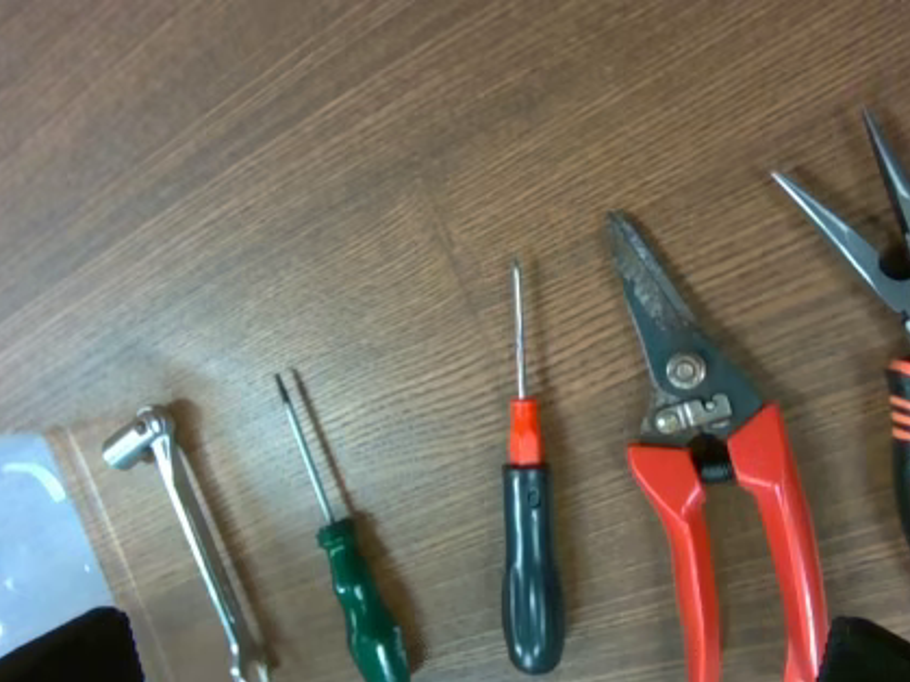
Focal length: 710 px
If the green screwdriver at pixel <376, 633> should be pushed away from the black-and-red screwdriver at pixel <535, 622>, do the fingers go on its left or right side in the camera image? Answer: right
If a scanner moves across this frame right to left, which of the green screwdriver at pixel <376, 633> or the black-and-red screwdriver at pixel <535, 622> gets scanned earlier? Answer: the black-and-red screwdriver
